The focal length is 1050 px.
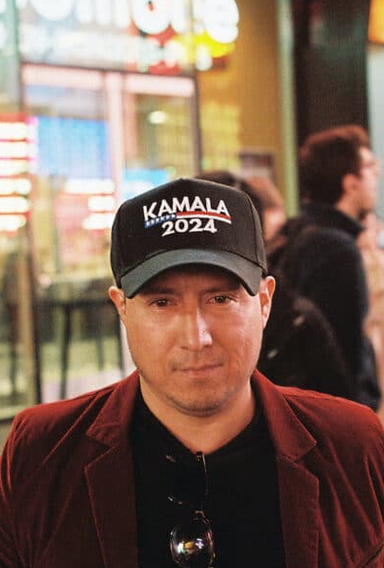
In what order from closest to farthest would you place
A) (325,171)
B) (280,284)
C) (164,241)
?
(164,241)
(280,284)
(325,171)

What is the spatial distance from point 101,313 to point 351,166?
5901 mm

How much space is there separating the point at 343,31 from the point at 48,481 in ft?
31.4

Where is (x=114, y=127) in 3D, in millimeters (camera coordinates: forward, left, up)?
(10456, 765, 1539)

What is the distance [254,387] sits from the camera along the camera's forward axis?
1.81 meters

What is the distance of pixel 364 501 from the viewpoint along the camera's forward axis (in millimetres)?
1718

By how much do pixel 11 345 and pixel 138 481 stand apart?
27.9 feet

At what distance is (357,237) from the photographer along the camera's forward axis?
490cm

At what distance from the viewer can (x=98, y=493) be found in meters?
1.64

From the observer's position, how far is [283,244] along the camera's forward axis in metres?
4.75

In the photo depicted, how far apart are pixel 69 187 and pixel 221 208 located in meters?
8.64

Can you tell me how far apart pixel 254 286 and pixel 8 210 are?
326 inches

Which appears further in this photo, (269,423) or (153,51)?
(153,51)

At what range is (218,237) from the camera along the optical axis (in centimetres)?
165

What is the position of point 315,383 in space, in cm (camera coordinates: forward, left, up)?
(405, -48, -39)

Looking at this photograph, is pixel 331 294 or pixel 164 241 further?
pixel 331 294

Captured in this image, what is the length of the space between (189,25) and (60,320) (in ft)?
11.0

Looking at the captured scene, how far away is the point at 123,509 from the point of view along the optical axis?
1.63 m

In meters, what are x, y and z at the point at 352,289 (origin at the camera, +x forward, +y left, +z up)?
(4.50, -0.69, -0.03)

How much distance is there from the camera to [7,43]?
9.70 metres

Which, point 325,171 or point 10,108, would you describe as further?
point 10,108

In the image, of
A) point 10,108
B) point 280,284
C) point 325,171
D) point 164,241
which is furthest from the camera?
point 10,108

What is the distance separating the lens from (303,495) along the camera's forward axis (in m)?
1.64
